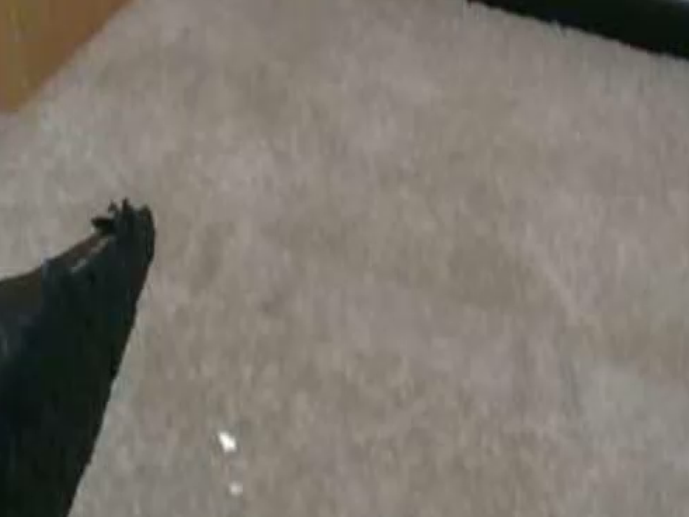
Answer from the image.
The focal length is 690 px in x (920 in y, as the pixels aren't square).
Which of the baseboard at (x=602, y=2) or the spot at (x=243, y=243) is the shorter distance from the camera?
The spot at (x=243, y=243)
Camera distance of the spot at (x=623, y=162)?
0.566m
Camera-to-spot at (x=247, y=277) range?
0.449m
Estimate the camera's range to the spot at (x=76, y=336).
0.097m
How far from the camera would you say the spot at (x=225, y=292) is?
0.441m
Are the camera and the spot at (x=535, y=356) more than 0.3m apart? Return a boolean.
True
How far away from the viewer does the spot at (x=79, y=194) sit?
0.484m
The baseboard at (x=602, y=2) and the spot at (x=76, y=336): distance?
0.689m
